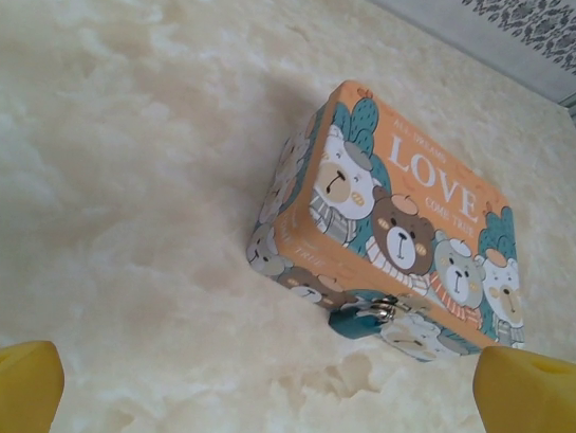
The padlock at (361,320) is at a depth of 268 millimeters.
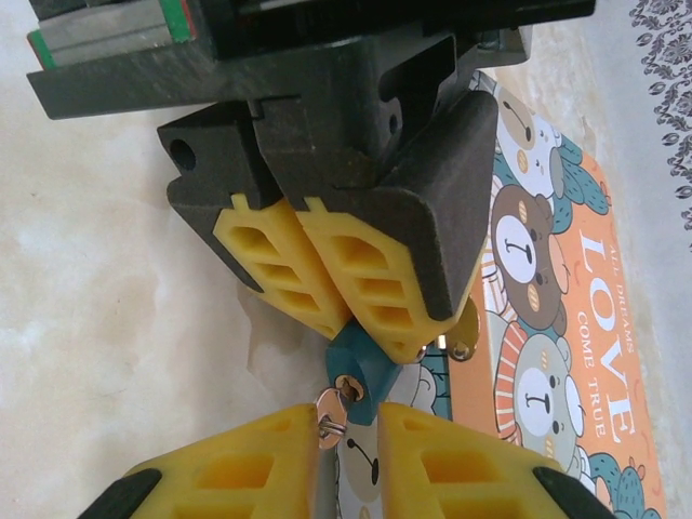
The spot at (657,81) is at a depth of 461 millimeters.
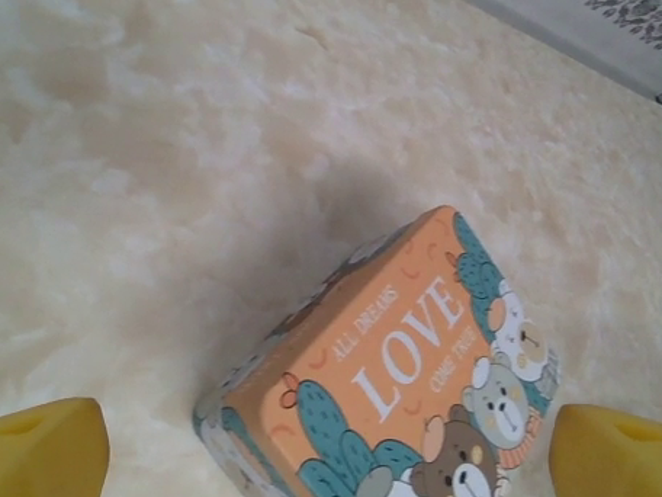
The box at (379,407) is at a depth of 258 millimeters.
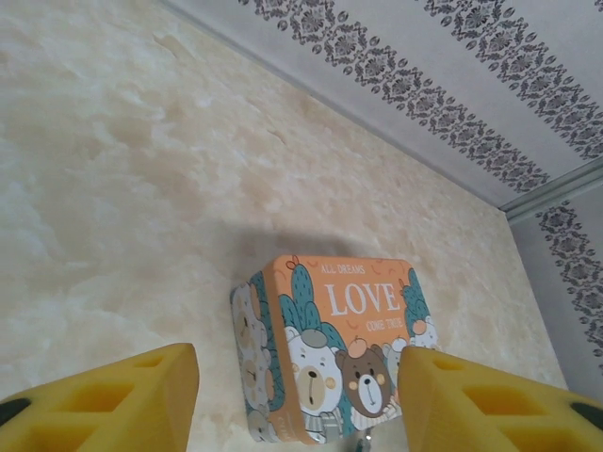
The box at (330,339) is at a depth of 270 millimeters.
